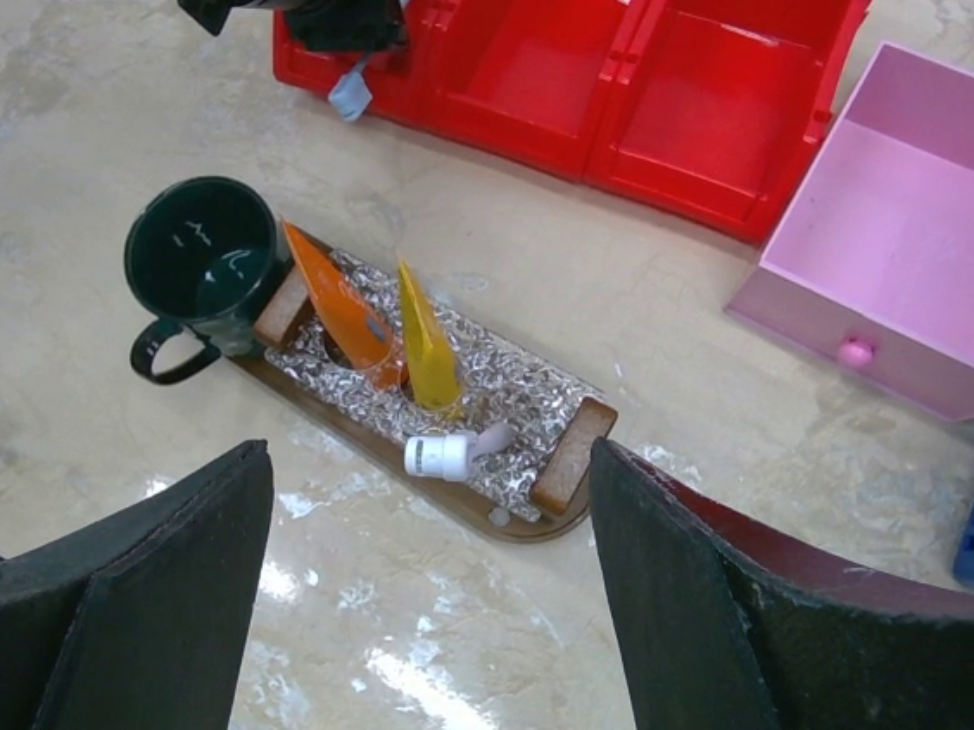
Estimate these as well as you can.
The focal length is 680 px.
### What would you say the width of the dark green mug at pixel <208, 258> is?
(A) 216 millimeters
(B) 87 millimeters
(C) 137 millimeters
B

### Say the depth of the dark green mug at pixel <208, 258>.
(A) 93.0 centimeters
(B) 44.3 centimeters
B

